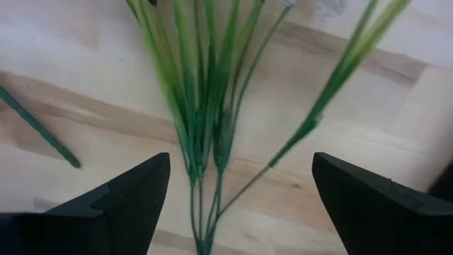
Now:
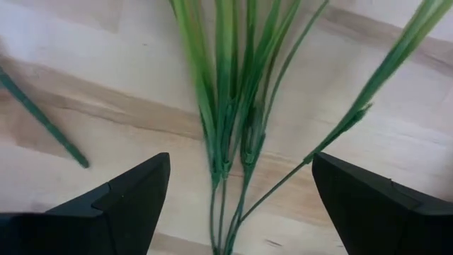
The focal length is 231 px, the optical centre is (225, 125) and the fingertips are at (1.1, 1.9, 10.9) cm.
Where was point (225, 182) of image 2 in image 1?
[201, 181]
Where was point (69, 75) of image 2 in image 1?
[57, 87]
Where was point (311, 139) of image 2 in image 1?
[277, 143]
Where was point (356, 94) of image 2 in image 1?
[311, 105]
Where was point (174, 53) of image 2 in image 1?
[148, 67]
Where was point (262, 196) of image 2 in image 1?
[236, 194]
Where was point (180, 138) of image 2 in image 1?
[160, 142]
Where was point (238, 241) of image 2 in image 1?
[219, 234]
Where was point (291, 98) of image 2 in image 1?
[256, 107]
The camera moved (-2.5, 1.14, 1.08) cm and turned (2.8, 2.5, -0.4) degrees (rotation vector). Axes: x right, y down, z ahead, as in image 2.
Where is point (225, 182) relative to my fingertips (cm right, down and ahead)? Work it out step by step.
In image 1: (201, 181)
Lens distortion: small
Corrected for the turn = (201, 181) rotated by (-2.8, -2.5, 0.4) degrees = (190, 193)
Disparity in x = 190 - 225 = -35 px
Pixels from centre = 190 - 225 = -35 px
Depth = (focal length * move right - pixels from centre * move ahead) / disparity = (231 * (-2.5) - (-35) * 1.08) / (-35) = (-577.5 - (-37.8)) / (-35) = -539.7 / (-35) = 15.4 cm
Right of the camera = (x - centre x) * depth / focal length = (225 - 225) * 15.4 / 231 = 0.0 cm
Down from the camera = (y - centre y) * depth / focal length = (182 - 125) * 15.4 / 231 = 3.8 cm
Offset = (right, down, depth) - fingertips = (0.0, 3.8, 15.4) - (1.1, 1.9, 10.9) = (-1.1, 1.9, 4.5) cm
Between the fingers? no
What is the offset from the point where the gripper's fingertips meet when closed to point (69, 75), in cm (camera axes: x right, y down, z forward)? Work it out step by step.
In image 1: (57, 87)
Lens distortion: small
Corrected for the turn = (57, 87) rotated by (-2.8, -2.5, 0.4) degrees = (43, 96)
Disparity in x = 43 - 69 = -26 px
Pixels from centre = 43 - 225 = -182 px
Depth = (focal length * move right - pixels from centre * move ahead) / disparity = (231 * (-2.5) - (-182) * 1.08) / (-26) = (-577.5 - (-196.56)) / (-26) = -380.94 / (-26) = 14.7 cm
Right of the camera = (x - centre x) * depth / focal length = (69 - 225) * 14.7 / 231 = -9.9 cm
Down from the camera = (y - centre y) * depth / focal length = (75 - 125) * 14.7 / 231 = -3.2 cm
Offset = (right, down, depth) - fingertips = (-9.9, -3.2, 14.7) - (1.1, 1.9, 10.9) = (-11.0, -5.1, 3.8) cm
Between the fingers? no
